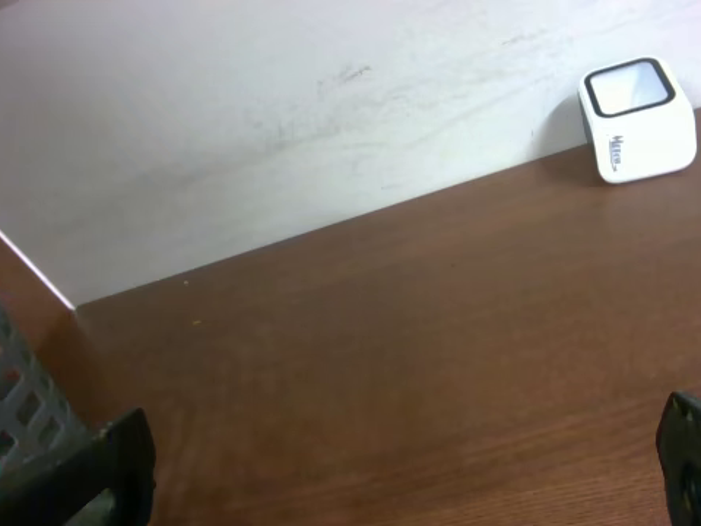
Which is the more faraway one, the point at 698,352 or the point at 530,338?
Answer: the point at 530,338
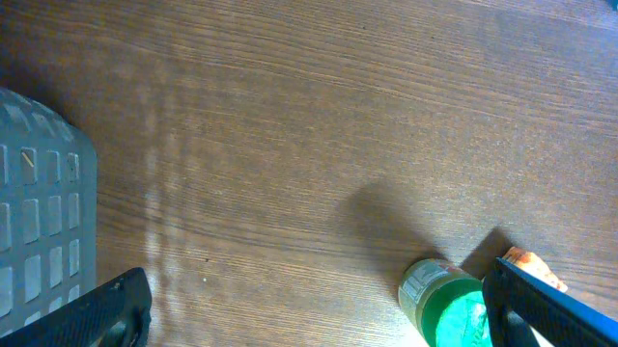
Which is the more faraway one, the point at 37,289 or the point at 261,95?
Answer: the point at 261,95
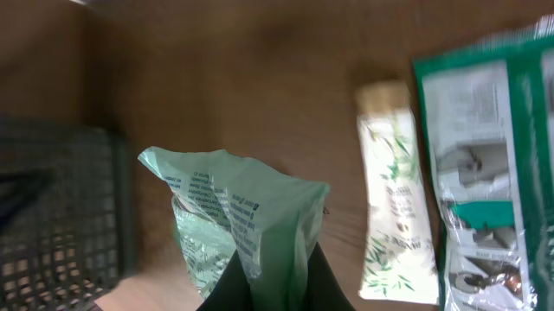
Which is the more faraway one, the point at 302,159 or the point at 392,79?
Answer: the point at 302,159
